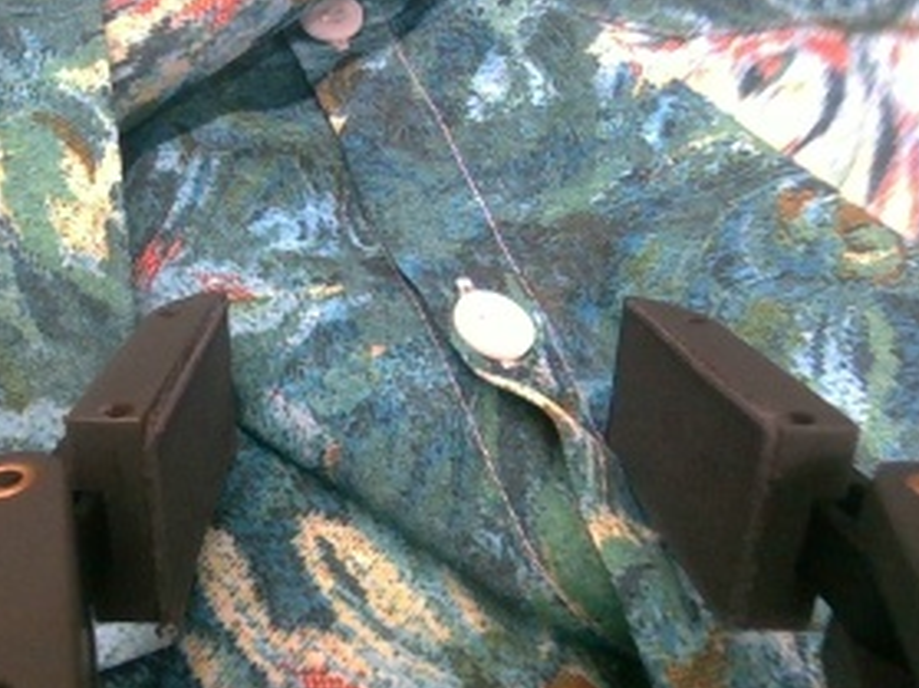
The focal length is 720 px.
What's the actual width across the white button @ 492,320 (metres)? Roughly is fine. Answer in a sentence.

In reality, the white button @ 492,320 is 0.01 m wide.

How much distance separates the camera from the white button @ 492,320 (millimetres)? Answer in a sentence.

The white button @ 492,320 lies at roughly 101 mm from the camera.

